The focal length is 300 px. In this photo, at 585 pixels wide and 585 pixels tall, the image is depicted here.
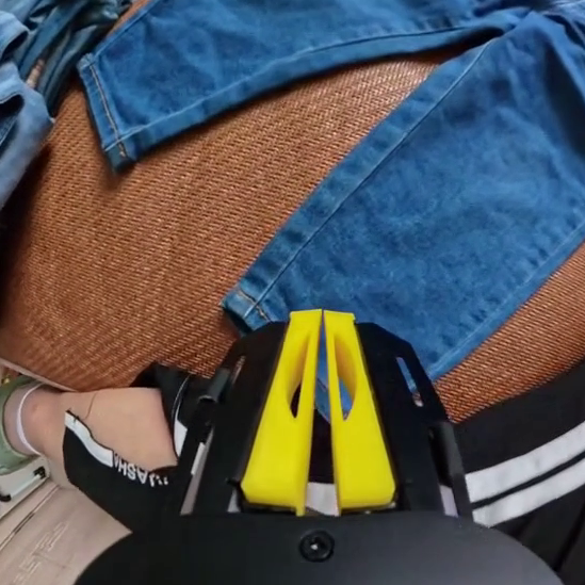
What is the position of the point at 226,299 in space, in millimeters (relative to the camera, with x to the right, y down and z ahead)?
(-100, 10, 447)

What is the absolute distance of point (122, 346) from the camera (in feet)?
1.628

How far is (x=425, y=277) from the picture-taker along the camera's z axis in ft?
1.380

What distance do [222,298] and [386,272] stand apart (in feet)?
0.821

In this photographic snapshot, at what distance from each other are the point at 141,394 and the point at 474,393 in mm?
573

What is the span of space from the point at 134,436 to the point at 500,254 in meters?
0.649

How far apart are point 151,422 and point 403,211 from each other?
0.496 metres

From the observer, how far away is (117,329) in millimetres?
487

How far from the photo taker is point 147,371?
48.5 centimetres

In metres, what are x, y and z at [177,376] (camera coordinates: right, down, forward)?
(-0.181, 0.127, 0.436)

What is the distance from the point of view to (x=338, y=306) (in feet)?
1.429

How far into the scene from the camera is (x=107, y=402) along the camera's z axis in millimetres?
462

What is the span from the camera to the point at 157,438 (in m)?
0.388

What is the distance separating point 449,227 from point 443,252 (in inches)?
1.53

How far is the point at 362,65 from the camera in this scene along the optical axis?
0.392 meters

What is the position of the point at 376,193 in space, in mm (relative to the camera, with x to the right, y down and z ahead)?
(121, -147, 415)

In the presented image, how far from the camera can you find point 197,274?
0.453 m

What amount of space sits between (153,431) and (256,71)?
0.560m
